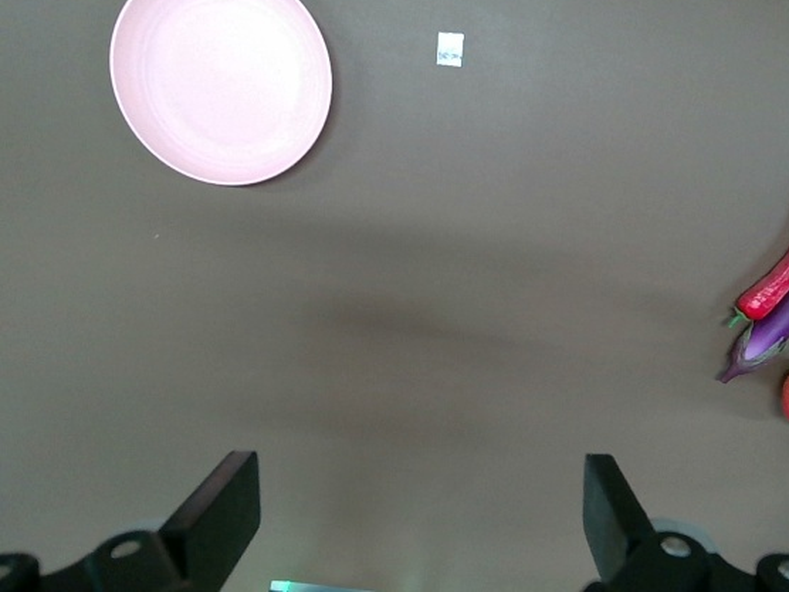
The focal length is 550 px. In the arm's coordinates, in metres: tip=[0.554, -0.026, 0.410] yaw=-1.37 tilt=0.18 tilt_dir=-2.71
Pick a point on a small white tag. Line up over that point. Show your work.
Small white tag: pixel (449, 56)
Where the gripper would land: (430, 210)
Offset right in the image ≈ 0.022 m
Offset up in the image ≈ 0.151 m
Image right, in the arm's axes = (cos(yaw), sin(yaw)) = (cos(-1.37), sin(-1.37)) = (0.199, -0.980)
Image up, in the arm's axes = (-sin(yaw), cos(yaw)) = (0.980, 0.199)
Move = offset right · image right + offset up · image up = 0.022 · (0.199, -0.980) + 0.151 · (0.980, 0.199) = (0.152, 0.008) m
Target = tip + move = (0.554, -0.026) + (0.152, 0.008) = (0.706, -0.018) m
Length of the move = √(0.152² + 0.008²) = 0.152 m
Lined up before moving (within 0.02 m)? 0.152 ≥ 0.02, so no
